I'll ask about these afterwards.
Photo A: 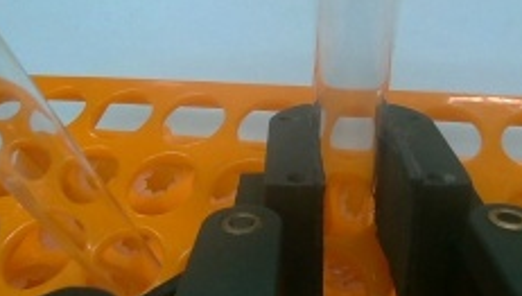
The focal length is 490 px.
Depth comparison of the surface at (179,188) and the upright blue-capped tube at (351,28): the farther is the surface at (179,188).
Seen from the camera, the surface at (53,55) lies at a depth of 26.8 cm.
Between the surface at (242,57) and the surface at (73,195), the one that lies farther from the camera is the surface at (242,57).
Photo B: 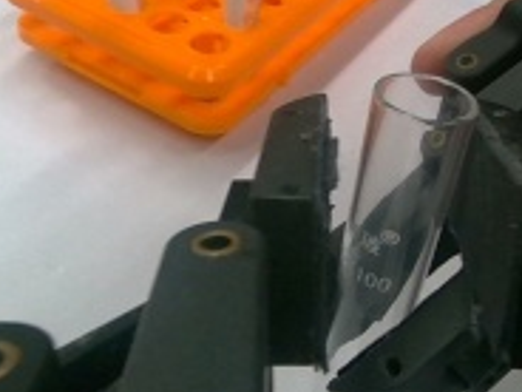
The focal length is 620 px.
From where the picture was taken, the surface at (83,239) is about 24.8 cm away.
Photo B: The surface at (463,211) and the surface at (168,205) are 18.2 cm apart.
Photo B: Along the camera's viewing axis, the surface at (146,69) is 26.2 cm out.
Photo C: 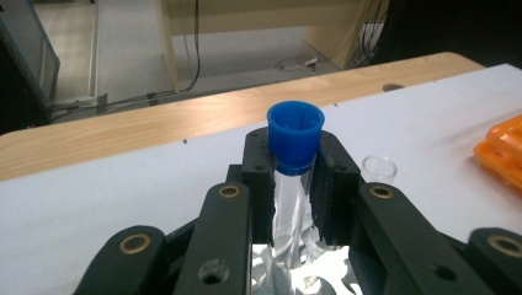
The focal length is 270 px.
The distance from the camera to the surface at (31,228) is 20.3 cm.
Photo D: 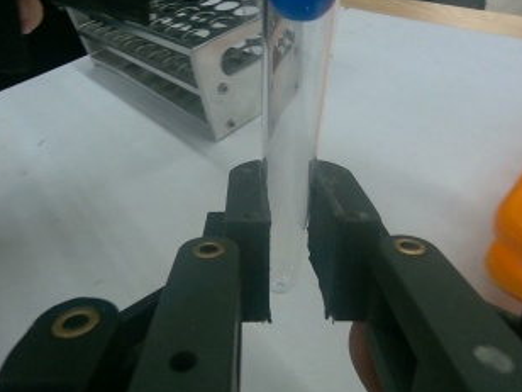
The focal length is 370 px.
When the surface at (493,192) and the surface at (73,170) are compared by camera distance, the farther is the surface at (73,170).
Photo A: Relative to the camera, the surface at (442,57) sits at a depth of 20.8 cm.
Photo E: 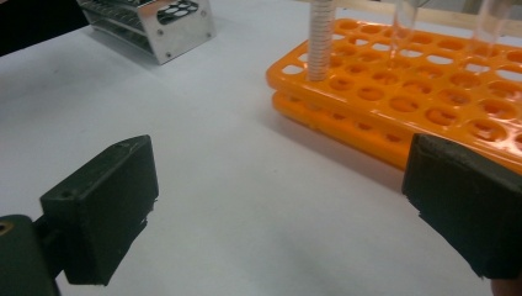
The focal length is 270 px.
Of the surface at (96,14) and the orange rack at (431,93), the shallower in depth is the orange rack at (431,93).
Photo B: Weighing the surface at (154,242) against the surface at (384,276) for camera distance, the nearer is the surface at (384,276).
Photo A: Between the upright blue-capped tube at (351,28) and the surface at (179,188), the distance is 6.7 cm.
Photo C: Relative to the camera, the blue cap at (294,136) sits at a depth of 8.5 cm.
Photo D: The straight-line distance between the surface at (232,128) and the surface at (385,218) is 13.8 cm.
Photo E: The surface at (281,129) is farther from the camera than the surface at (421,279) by 9.9 cm.
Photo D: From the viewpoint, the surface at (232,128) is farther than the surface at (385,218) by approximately 7.8 cm.
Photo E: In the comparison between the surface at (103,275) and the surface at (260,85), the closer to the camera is the surface at (103,275).
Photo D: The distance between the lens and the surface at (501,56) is 31.5 cm.
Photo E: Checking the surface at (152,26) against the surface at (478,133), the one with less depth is the surface at (478,133).
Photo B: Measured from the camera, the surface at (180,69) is 24.9 cm away.
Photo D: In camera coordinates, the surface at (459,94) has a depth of 28.5 cm.
